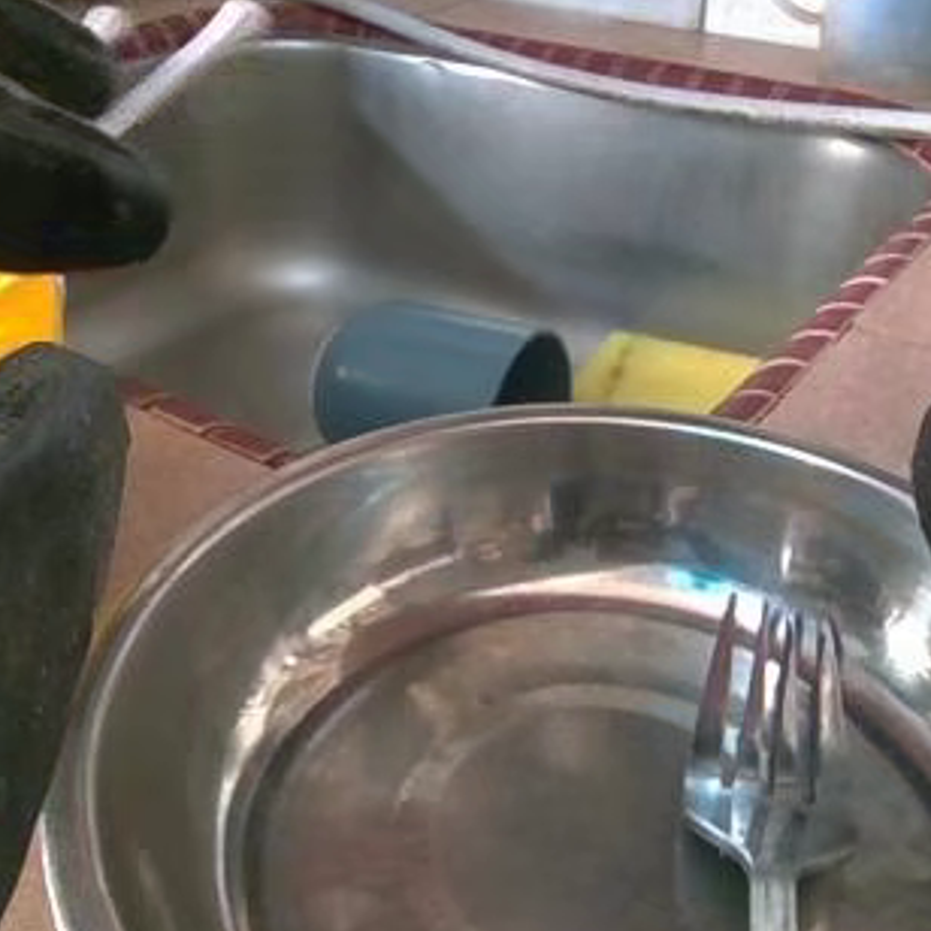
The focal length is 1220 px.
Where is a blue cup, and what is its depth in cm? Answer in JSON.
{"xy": [400, 364], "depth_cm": 49.2}
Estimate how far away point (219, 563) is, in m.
0.19
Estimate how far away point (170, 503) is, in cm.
25.1
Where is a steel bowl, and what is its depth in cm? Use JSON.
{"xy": [373, 847], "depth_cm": 17.3}
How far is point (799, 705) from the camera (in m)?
0.19
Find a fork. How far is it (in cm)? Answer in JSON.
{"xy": [754, 760], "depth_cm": 18.1}
